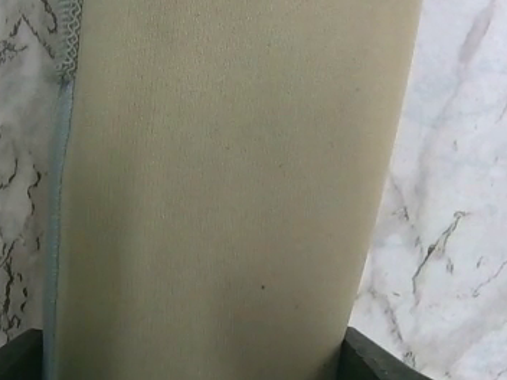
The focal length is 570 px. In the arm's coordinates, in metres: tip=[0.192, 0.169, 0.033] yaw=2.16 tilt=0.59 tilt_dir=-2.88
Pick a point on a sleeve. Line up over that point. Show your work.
Sleeve: pixel (226, 251)
Going straight down, the gripper lands at: (192, 342)
Offset right in the image ≈ 0.004 m
Offset up in the image ≈ 0.031 m
Image right, in the arm's axes = (cos(yaw), sin(yaw)) = (cos(2.16), sin(2.16)) = (-0.556, 0.831)
Image up, in the arm's axes = (-sin(yaw), cos(yaw)) = (-0.831, -0.556)
Move = offset right × image right + offset up × image up = 0.004 × (-0.556, 0.831) + 0.031 × (-0.831, -0.556) = (-0.028, -0.014) m
New position = tip + move = (0.192, 0.169) + (-0.028, -0.014) = (0.164, 0.155) m
Length of the move = √((-0.028)² + (-0.014)²) = 0.031 m
Lined up already (within 0.02 m)? 0.031 ≥ 0.02, so no
